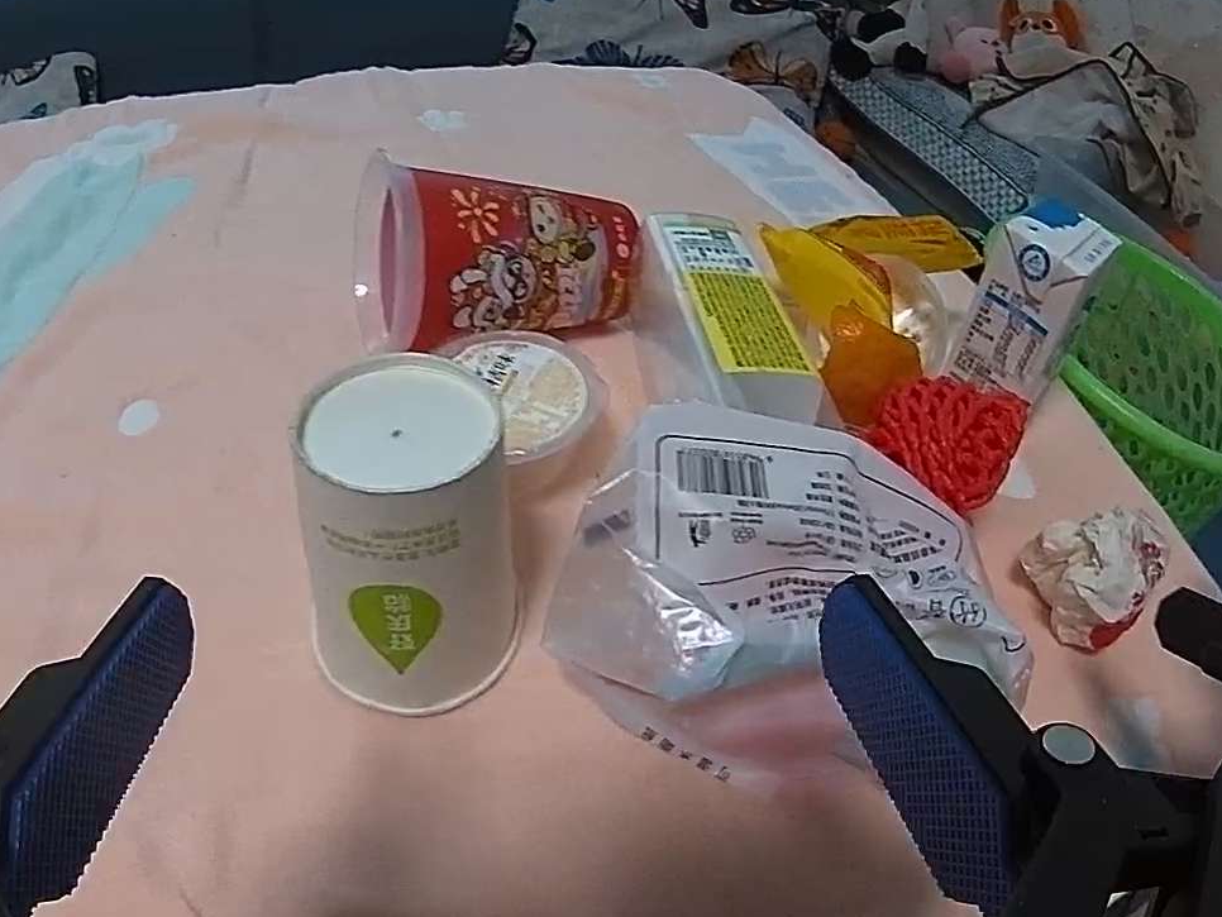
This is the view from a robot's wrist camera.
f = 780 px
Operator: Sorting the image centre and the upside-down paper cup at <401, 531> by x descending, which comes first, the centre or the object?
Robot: the centre
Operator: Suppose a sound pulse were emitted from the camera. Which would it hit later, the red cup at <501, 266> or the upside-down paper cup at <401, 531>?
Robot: the red cup
